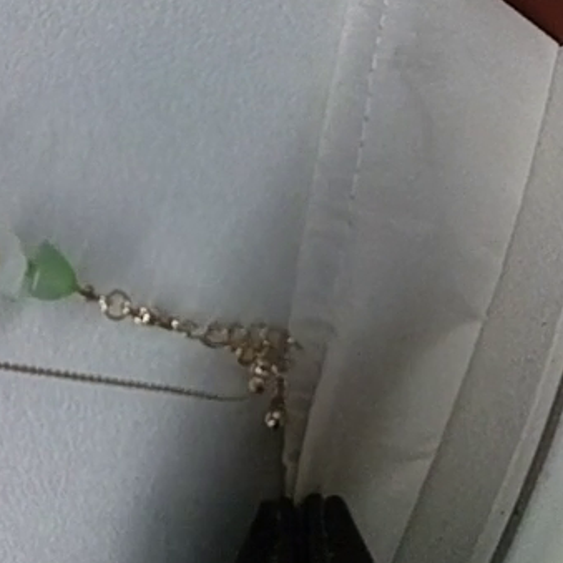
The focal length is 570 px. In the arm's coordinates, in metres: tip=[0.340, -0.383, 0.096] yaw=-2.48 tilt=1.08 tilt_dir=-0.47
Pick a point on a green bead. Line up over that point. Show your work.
Green bead: at (50, 281)
Spot straight below the gripper: (303, 519)
Offset right in the picture ~ 0.005 m, after correcting for the viewing angle (in raw pixels, the point is left of the landing spot)
Offset up in the picture ~ 0.028 m
Picture right, in the arm's axes = (cos(yaw), sin(yaw)) = (cos(-2.48), sin(-2.48)) = (-0.789, -0.614)
Picture up, in the arm's axes = (-sin(yaw), cos(yaw)) = (0.614, -0.789)
Move = offset right * picture right + offset up * picture up = 0.005 * (-0.789, -0.614) + 0.028 * (0.614, -0.789) = (0.013, -0.025) m
Target = tip + move = (0.340, -0.383) + (0.013, -0.025) = (0.353, -0.408) m
Distance to move = sqrt(0.013**2 + (-0.025)**2) = 0.028 m
Lined up to begin with (within 0.02 m)? 0.028 >= 0.02, so no
